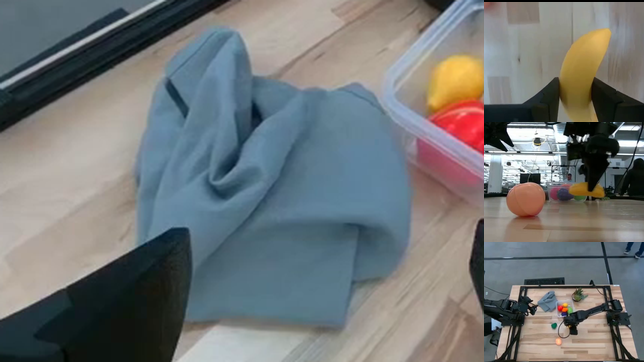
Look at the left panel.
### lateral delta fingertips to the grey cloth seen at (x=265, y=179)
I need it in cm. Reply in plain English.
Maybe 2.1 centimetres left.

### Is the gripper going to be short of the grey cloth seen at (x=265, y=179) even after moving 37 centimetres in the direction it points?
no

